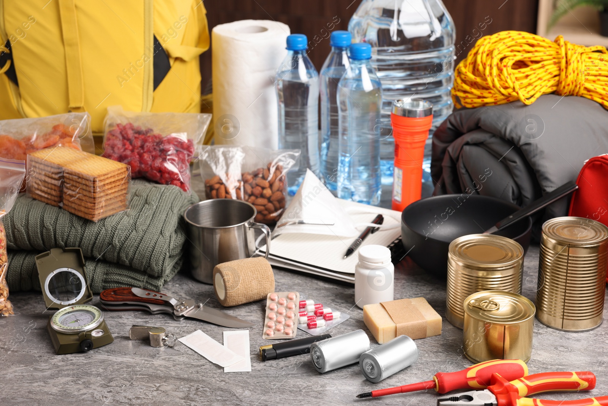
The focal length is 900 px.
What does the plastic water bottle with blue cap at <331, 105> measure lengthwise? (in cm) A rough figure will do.
Answer: About 22 centimeters.
Which object is longer along its longest side, the screwdriver with red handle at <461, 378> or the orange flashlight?
Answer: The screwdriver with red handle.
Give me the direct distance from the plastic water bottle with blue cap at <331, 105> to the orange flashlight at <409, 148>. (in cm) A rough figure will do.
Answer: About 18 centimeters.
Please estimate the real-world length of the black bowl, taking its longest visible dimension. (in cm) A rough figure will do.
Answer: About 16 centimeters.
How far do you reckon the screwdriver with red handle at <461, 378> is from the spiral notebook at <333, 246>? (in cm) A rough figure will do.
Answer: About 29 centimeters.
